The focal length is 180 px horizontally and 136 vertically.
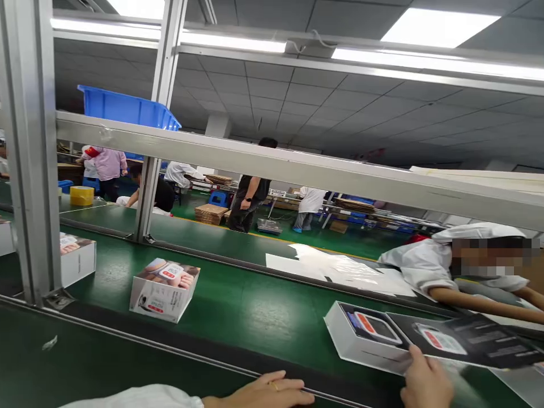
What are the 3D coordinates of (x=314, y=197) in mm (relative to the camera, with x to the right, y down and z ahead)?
(764, -152, 3633)

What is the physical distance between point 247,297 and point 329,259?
0.555 metres

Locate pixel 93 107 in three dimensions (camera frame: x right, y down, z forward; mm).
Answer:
(-298, -218, 244)

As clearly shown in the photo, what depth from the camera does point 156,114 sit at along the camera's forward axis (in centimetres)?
27.9

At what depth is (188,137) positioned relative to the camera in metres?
0.243

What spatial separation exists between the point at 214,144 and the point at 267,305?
0.568m

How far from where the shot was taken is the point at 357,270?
93.3cm

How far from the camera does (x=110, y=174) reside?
7.863ft

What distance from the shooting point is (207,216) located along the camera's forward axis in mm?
2959

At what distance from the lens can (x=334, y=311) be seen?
1.682 feet

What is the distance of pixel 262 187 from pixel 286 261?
3.647ft

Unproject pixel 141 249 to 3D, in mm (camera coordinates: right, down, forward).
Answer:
(-523, 244, 626)

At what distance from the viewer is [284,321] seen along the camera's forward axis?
1.579 feet

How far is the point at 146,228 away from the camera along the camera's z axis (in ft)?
2.047

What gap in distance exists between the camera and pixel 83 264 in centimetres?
37.9

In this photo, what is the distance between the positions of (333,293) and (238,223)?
4.167 feet
